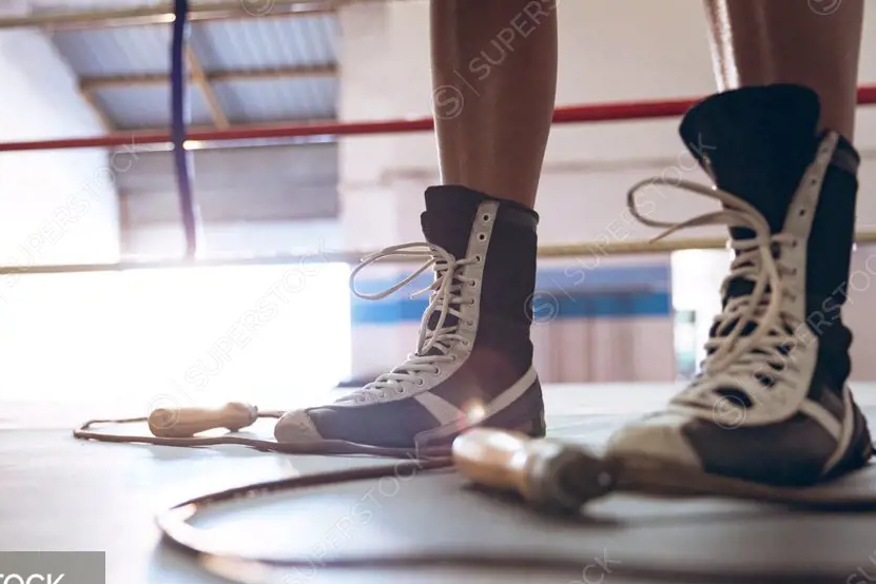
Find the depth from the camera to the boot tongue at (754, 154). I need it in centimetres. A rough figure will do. 72 centimetres
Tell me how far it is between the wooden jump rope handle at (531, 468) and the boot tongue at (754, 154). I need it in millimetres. 297 millimetres
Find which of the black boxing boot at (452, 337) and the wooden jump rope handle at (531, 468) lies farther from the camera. the black boxing boot
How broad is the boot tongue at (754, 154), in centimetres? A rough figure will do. 9 centimetres
